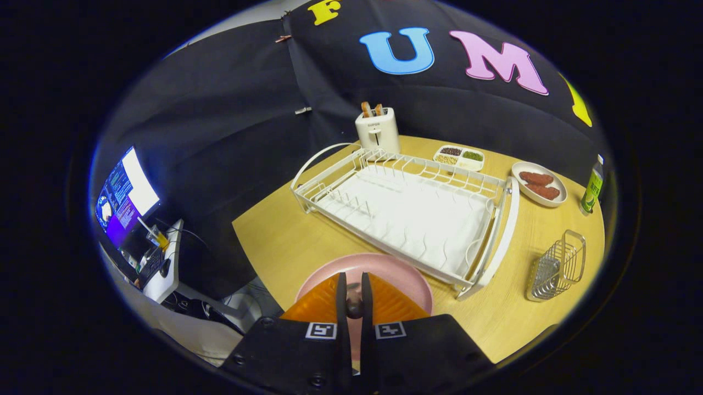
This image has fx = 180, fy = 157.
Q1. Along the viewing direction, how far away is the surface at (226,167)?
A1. 28.0 inches, roughly.

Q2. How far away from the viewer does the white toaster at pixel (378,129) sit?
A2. Looks like 18.5 inches.

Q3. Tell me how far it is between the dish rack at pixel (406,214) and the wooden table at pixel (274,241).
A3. Best guess: 11.8 inches.

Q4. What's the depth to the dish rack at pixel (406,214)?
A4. Looks like 13.5 inches.

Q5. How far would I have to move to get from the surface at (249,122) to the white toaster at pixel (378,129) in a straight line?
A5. Somewhere around 26.2 inches.

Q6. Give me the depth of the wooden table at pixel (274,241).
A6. Looks like 15.0 inches.

